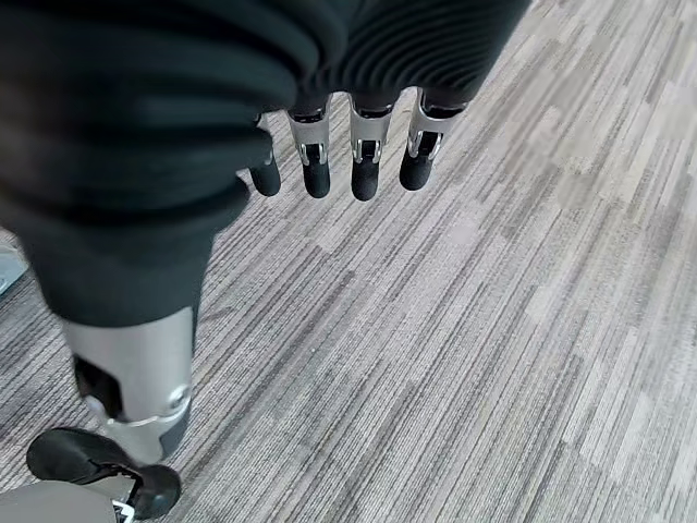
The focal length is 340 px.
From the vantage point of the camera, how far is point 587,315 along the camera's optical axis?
0.562 m

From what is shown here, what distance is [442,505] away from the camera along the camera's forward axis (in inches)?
17.92

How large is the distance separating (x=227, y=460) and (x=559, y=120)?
838 millimetres

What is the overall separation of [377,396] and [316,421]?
0.091m

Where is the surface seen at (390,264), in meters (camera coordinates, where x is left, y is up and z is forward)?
(-0.091, 0.023, 0.543)

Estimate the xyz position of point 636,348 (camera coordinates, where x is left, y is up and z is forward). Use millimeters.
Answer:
(-490, -112, 556)

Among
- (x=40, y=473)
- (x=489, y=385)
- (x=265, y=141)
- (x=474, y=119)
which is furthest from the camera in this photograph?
(x=474, y=119)

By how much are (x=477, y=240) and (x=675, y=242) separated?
1.295 ft

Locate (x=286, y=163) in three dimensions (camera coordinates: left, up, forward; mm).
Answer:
(77, 191, 572)

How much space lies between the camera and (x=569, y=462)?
0.490 m

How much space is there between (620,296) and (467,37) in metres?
0.680

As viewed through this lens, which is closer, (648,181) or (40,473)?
(40,473)

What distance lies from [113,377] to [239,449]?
0.426 meters

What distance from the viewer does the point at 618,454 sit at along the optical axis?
0.501 meters

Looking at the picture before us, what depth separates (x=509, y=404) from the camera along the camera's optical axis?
0.503 meters

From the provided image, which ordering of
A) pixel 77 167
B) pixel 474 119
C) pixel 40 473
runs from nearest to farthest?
pixel 77 167, pixel 40 473, pixel 474 119

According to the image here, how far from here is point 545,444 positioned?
0.494 m

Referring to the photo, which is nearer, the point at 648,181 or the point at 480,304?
the point at 480,304

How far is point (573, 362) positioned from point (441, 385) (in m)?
0.219

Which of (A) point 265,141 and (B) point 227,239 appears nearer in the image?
(A) point 265,141

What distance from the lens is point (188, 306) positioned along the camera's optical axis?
0.230 ft

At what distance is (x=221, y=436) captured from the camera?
1.448 ft

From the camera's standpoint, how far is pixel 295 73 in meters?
0.069
